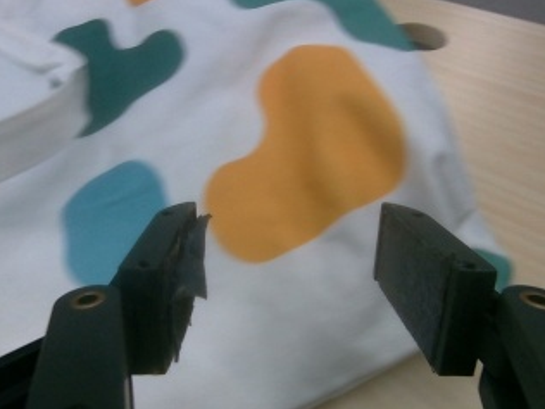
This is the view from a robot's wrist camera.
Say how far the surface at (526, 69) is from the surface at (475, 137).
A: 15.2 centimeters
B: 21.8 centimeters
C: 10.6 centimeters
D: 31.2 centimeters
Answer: C: 10.6 centimeters
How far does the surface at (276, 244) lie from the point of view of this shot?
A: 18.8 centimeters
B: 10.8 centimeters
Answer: A: 18.8 centimeters
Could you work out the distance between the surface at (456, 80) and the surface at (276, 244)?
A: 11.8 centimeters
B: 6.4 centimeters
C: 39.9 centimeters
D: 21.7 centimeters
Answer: D: 21.7 centimeters
